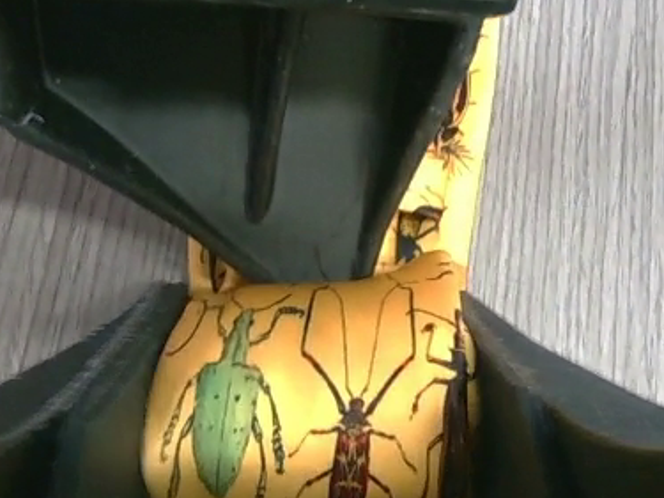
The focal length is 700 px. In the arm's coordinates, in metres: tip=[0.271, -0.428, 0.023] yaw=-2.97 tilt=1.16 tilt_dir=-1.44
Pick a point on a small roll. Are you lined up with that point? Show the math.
Small roll: pixel (314, 406)
Where the gripper would land if it went straight down: (313, 305)
Offset right in the image ≈ -0.003 m
Offset up in the image ≈ -0.022 m
Image right, in the arm's axes = (cos(yaw), sin(yaw)) = (cos(-2.97), sin(-2.97)) = (-0.985, -0.171)
Image up, in the arm's axes = (-sin(yaw), cos(yaw)) = (0.171, -0.985)
Move = offset right × image right + offset up × image up = -0.003 × (-0.985, -0.171) + (-0.022) × (0.171, -0.985) = (-0.001, 0.022) m
Goal = tip + move = (0.271, -0.428) + (-0.001, 0.022) = (0.270, -0.406) m
Length of the move = √((-0.001)² + 0.022²) = 0.022 m
Lined up (within 0.02 m)? 0.022 ≥ 0.02, so no
